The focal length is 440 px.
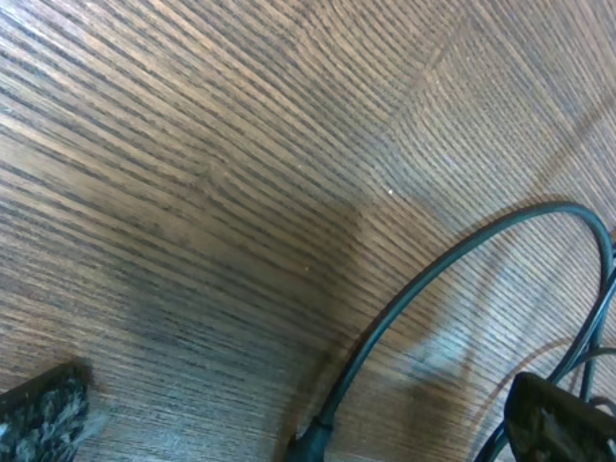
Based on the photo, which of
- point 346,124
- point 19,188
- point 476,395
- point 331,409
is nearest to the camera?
point 19,188

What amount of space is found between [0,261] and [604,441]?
0.112m

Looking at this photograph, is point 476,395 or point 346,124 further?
point 476,395

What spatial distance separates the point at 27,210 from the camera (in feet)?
0.280

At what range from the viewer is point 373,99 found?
0.383 feet

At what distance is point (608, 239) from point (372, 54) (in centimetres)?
15.1

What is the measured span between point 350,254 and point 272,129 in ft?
0.143

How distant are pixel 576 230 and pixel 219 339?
15.3cm

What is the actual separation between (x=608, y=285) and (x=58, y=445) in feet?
0.745

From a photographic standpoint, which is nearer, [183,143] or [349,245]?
[183,143]

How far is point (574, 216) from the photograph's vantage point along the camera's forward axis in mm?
179

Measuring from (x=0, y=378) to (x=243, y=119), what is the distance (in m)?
0.077

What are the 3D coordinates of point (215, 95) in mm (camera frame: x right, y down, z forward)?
(-20, -30, 97)

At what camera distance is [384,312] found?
141 mm

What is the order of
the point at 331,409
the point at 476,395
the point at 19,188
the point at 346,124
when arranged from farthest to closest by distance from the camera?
the point at 476,395 > the point at 331,409 > the point at 346,124 > the point at 19,188

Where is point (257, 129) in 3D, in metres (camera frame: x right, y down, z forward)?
(-0.012, -0.024, 0.104)

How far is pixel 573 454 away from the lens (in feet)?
0.245

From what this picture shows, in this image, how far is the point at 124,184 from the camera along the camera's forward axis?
93mm

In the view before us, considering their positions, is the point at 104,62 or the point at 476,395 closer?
the point at 104,62

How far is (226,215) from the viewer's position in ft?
0.347

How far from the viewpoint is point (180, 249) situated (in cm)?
10.3

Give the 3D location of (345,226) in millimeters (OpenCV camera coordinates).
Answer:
(10, -1, 124)

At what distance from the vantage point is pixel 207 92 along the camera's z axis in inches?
3.77
